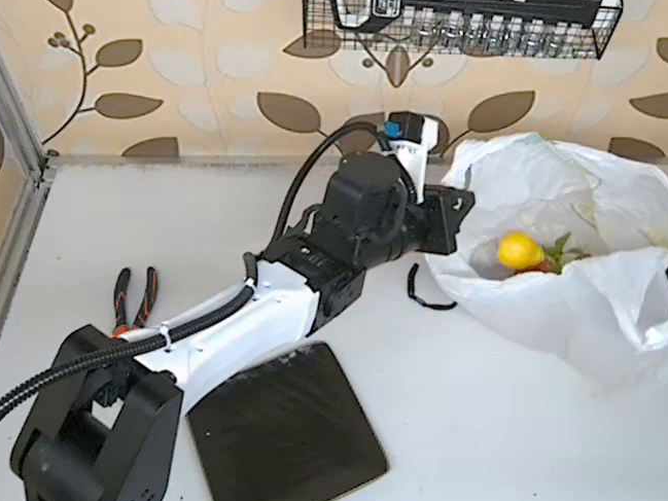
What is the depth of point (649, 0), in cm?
104.0
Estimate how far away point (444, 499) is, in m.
0.884
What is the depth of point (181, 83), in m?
1.150
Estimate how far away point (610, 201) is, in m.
0.898
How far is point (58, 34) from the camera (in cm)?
109.1
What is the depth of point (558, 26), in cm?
87.7
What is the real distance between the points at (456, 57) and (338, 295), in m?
0.591
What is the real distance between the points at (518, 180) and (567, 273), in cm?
13.1
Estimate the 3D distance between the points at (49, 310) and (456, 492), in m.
0.604
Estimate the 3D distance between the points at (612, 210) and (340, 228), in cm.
39.9
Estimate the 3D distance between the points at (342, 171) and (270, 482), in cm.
41.6
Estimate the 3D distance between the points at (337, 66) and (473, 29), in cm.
28.5
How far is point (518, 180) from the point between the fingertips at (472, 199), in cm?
8.9
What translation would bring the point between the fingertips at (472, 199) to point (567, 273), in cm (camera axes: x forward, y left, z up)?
-0.5, -10.5, -8.3
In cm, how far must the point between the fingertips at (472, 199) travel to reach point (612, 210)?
19.0
